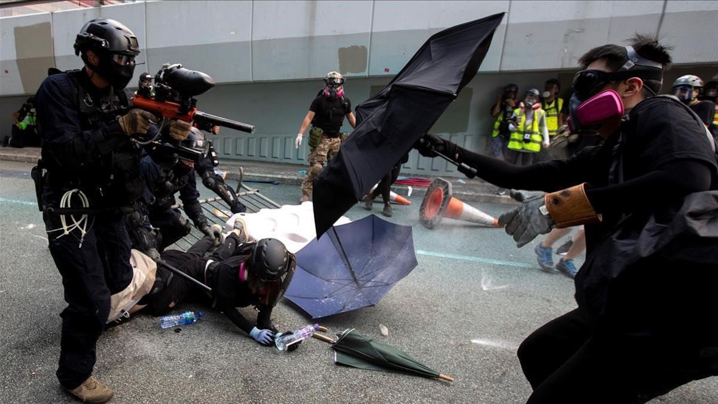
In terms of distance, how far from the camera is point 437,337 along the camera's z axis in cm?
321

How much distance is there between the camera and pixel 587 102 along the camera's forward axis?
1.69 meters

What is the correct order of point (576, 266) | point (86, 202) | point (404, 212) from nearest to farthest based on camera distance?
point (86, 202), point (576, 266), point (404, 212)

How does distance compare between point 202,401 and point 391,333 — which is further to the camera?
point 391,333

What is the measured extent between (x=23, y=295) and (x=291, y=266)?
7.04 feet

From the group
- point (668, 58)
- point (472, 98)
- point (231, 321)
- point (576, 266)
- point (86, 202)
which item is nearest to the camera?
point (668, 58)

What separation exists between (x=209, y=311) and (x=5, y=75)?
1271 cm

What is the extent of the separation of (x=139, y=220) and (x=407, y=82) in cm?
213

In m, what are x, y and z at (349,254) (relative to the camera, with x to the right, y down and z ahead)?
(-0.08, 0.44, 3.58)

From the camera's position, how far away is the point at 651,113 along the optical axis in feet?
4.76

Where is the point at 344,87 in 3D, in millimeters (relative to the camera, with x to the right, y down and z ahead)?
(-351, -2754, 10305)

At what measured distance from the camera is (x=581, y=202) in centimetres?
163

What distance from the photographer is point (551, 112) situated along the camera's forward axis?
8375mm

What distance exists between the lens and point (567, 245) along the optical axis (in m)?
5.11

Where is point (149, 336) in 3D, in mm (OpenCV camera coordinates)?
(-1433, 920, 2938)

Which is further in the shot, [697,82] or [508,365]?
[697,82]

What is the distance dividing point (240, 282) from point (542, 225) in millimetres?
2101

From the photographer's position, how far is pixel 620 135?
5.52ft

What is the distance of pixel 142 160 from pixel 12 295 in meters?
1.48

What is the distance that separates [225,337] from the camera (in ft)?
9.92

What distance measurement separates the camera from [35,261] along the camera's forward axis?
158 inches

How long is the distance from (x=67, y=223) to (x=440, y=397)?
2.24 metres

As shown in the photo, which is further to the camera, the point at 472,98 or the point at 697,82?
the point at 472,98
